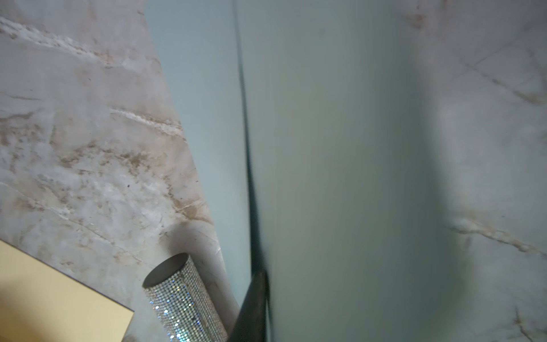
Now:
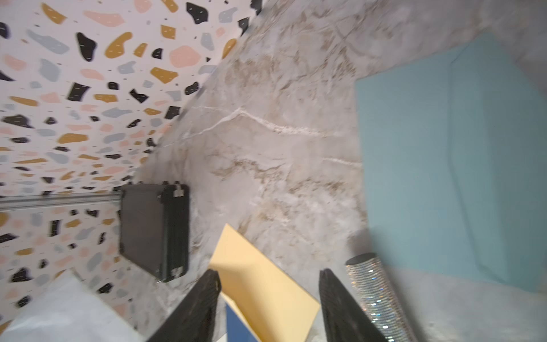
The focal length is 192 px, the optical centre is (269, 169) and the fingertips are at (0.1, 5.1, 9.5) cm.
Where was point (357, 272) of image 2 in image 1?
[158, 294]
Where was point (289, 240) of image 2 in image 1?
[77, 239]
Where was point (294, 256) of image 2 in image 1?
[89, 260]
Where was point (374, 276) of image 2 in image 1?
[180, 293]
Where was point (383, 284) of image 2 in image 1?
[192, 298]
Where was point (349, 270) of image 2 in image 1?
[149, 293]
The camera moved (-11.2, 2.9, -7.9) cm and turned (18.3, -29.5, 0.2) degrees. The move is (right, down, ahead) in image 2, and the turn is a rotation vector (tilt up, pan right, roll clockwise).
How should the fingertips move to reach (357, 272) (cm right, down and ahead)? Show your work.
Same point in image 1: (158, 294)
Lens distortion: small
Without the rotation = (158, 294) rotated by (-18.3, 29.5, -0.2) degrees = (254, 374)
Shift in x = 254 - 357 = -103 px
Pixels from centre = 254 - 269 = -15 px
Depth = (focal length · move right - pixels from centre · move ahead) / shift = (192 · (-11.2) - (-15) · (-7.9)) / (-103) = (-2150.4 - 118.5) / (-103) = -2268.9 / (-103) = 22.0 cm
Right of the camera ≈ 10.1 cm
Down from the camera ≈ 11.0 cm
Offset = (right, down, depth) - fingertips = (10.1, 11.0, 22.0) - (0.1, 5.1, 9.5) = (10.0, 5.9, 12.5) cm
Is that point where the fingertips would close? no
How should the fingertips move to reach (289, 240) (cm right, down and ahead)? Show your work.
Same point in image 1: (77, 239)
Lens distortion: small
Without the rotation = (77, 239) rotated by (-18.3, 29.5, -0.2) degrees = (202, 286)
Shift in x = 202 - 289 = -87 px
Pixels from centre = 202 - 269 = -67 px
Depth = (focal length · move right - pixels from centre · move ahead) / shift = (192 · (-11.2) - (-67) · (-7.9)) / (-87) = (-2150.4 - 529.3) / (-87) = -2679.7 / (-87) = 30.8 cm
Right of the camera ≈ 3.1 cm
Down from the camera ≈ 10.5 cm
Offset = (right, down, depth) - fingertips = (3.1, 10.5, 30.8) - (0.1, 5.1, 9.5) = (3.0, 5.4, 21.3) cm
Is that point where the fingertips would close? no
